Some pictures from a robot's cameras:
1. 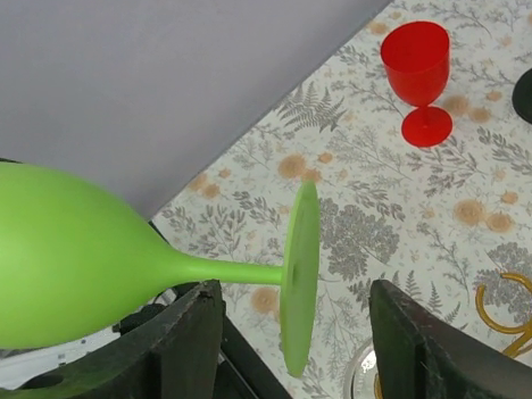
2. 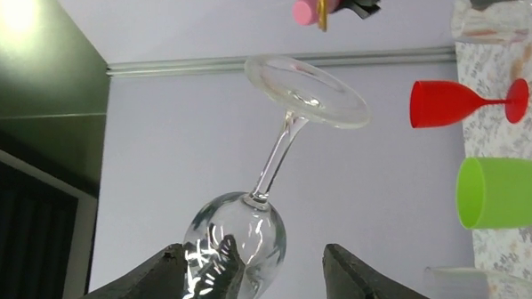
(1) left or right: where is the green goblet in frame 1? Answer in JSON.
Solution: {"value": "left"}
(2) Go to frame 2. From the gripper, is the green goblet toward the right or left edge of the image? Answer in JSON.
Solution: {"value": "right"}
